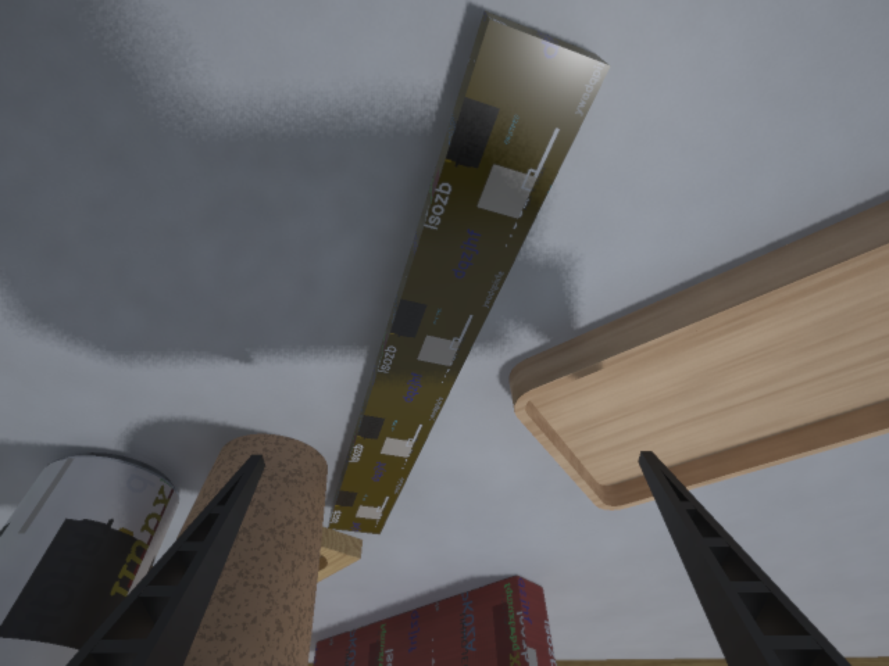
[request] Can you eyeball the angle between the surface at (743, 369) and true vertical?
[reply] 90 deg
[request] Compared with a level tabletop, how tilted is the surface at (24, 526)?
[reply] 90 deg
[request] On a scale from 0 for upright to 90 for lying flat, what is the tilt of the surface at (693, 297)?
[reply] 0 deg
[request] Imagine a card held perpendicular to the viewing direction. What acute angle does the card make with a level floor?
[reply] 42 deg
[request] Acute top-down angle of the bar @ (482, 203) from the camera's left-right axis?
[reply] 72 deg
